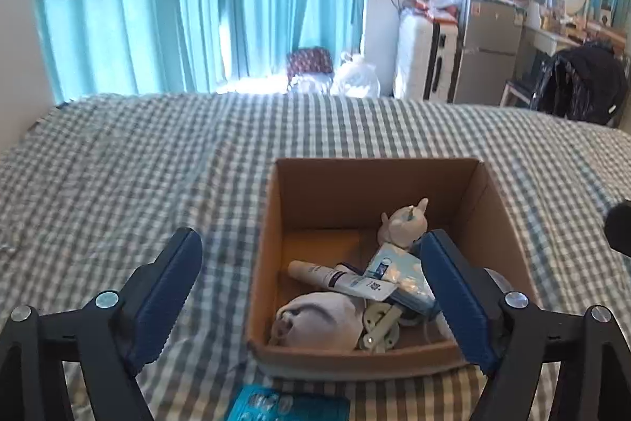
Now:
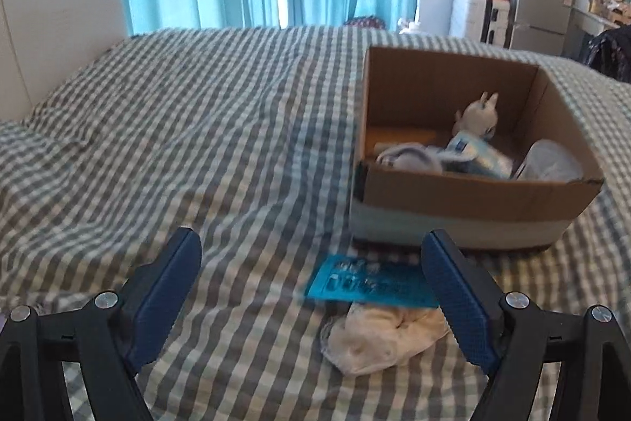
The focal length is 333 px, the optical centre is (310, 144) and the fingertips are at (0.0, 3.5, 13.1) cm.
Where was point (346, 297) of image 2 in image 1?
out of view
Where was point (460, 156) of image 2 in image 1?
[377, 290]
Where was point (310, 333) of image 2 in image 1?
out of view
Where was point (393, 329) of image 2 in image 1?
out of view
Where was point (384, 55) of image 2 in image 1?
[294, 169]
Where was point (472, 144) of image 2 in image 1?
[394, 265]
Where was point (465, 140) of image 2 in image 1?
[387, 261]
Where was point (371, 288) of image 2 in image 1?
out of view
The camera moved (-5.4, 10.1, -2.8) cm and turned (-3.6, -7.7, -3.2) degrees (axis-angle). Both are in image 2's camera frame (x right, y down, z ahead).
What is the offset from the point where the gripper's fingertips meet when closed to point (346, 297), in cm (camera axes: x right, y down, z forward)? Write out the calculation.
Same point in image 1: out of view, so can't triangulate
Estimated depth ≈ 21.8 cm
Right of the camera ≈ 2.6 cm
Down from the camera ≈ 10.9 cm
Offset = (right, down, depth) − fingertips = (2.6, 10.9, 21.8) − (0.0, 3.5, 13.1) = (2.6, 7.4, 8.7) cm
Between the fingers? no
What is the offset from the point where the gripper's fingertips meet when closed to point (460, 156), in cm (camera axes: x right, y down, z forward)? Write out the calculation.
Same point in image 1: (377, 290)
Lens distortion: too large to triangulate
Estimated depth ≈ 29.1 cm
Right of the camera ≈ 14.2 cm
Down from the camera ≈ 1.1 cm
Offset = (right, down, depth) − fingertips = (14.2, 1.1, 29.1) − (0.0, 3.5, 13.1) = (14.2, -2.4, 16.0) cm
Between the fingers? no
